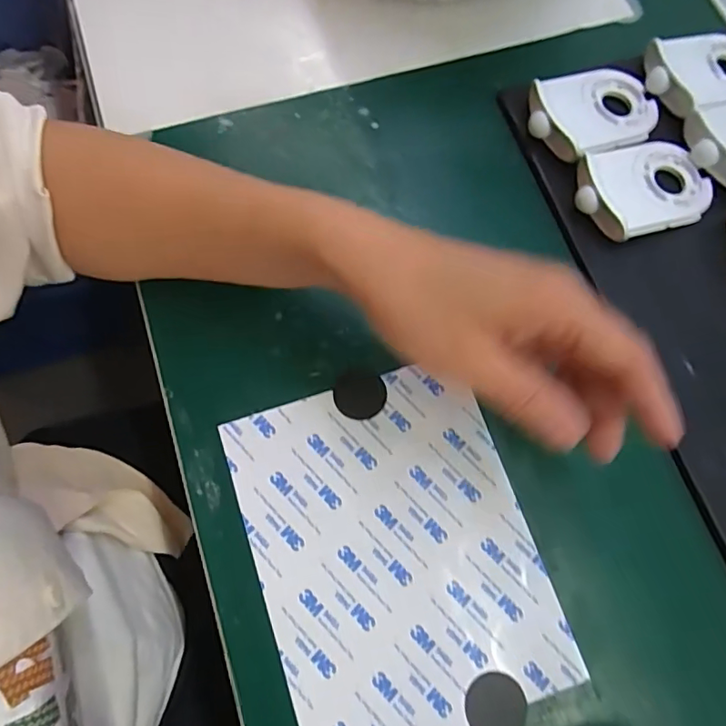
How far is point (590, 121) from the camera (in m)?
0.323
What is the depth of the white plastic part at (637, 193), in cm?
31.9
